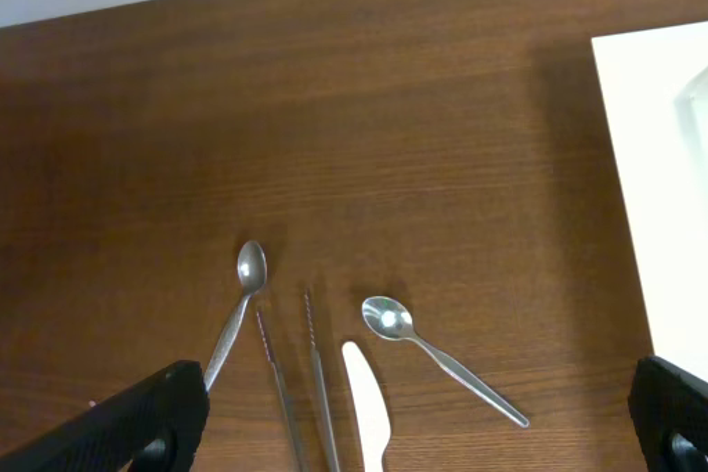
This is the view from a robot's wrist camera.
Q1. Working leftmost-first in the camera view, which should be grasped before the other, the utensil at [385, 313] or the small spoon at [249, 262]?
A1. the small spoon

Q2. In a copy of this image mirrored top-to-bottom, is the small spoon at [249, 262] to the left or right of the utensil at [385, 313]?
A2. left

